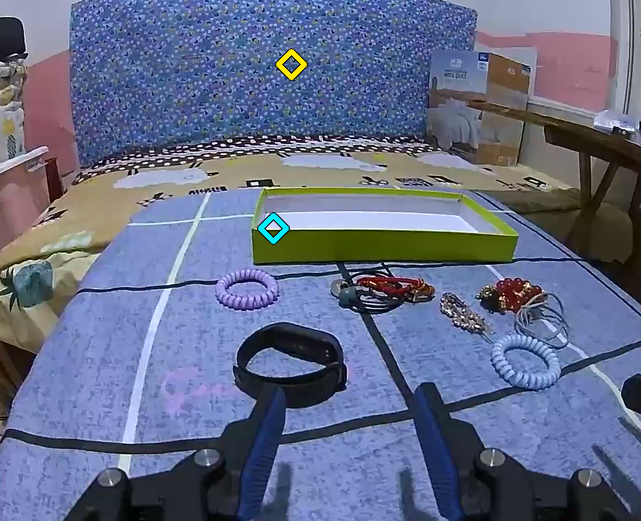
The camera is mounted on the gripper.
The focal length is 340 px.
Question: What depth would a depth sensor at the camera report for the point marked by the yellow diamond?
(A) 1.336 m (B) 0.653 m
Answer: A

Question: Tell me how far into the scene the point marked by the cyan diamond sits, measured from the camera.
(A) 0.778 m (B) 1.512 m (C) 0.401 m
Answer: C

